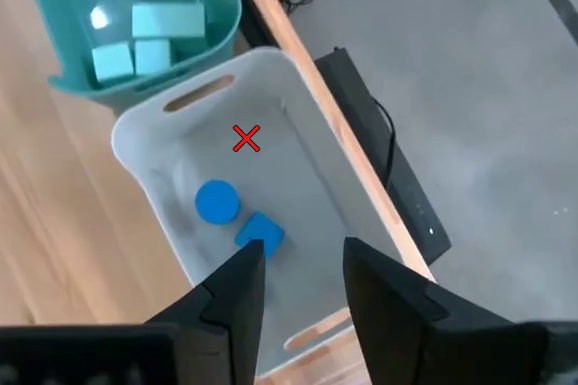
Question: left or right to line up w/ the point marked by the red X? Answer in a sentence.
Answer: To center on the point marked by the red X, the arm must translate left.

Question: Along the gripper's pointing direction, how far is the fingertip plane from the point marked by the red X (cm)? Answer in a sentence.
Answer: For the fingertips to be even with the point marked by the red X, the arm must advance 22 cm.

